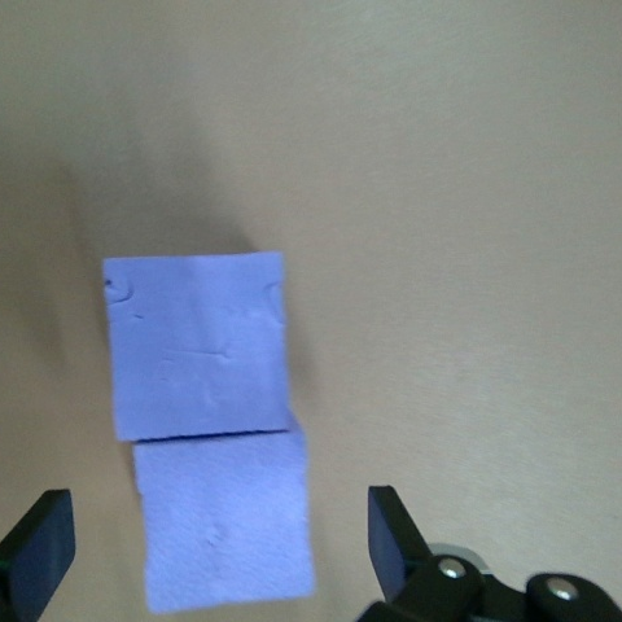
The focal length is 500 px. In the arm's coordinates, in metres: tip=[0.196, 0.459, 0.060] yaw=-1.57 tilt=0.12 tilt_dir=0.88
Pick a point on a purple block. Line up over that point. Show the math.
Purple block: at (223, 498)
Going straight down, the gripper lands at: (223, 489)
Error right in the image ≈ 0.000 m
Error up in the image ≈ -0.003 m
Image right, in the arm's axes = (cos(yaw), sin(yaw)) = (cos(-1.57), sin(-1.57)) = (0.001, -1.000)
Image up, in the arm's axes = (-sin(yaw), cos(yaw)) = (1.000, 0.001)
Move = error right * image right + error up * image up = 0.000 * (0.001, -1.000) + (-0.003) * (1.000, 0.001) = (-0.003, 0.000) m
Goal = tip + move = (0.196, 0.459) + (-0.003, 0.000) = (0.193, 0.459) m
Length of the move = sqrt((-0.003)^2 + 0.000^2) = 0.003 m
Lined up before the move (within 0.02 m)? 0.003 < 0.02, so yes
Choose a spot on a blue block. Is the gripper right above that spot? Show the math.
Blue block: at (197, 323)
Going straight down, the gripper lands at: (223, 489)
Error right in the image ≈ -0.007 m
Error up in the image ≈ 0.056 m
Image right, in the arm's axes = (cos(yaw), sin(yaw)) = (cos(-1.57), sin(-1.57)) = (0.001, -1.000)
Image up, in the arm's axes = (-sin(yaw), cos(yaw)) = (1.000, 0.001)
Move = error right * image right + error up * image up = -0.007 * (0.001, -1.000) + 0.056 * (1.000, 0.001) = (0.056, 0.007) m
Goal = tip + move = (0.196, 0.459) + (0.056, 0.007) = (0.252, 0.466) m
Length of the move = sqrt(0.056^2 + 0.007^2) = 0.056 m
Lined up (within 0.02 m)? 0.056 >= 0.02, so no
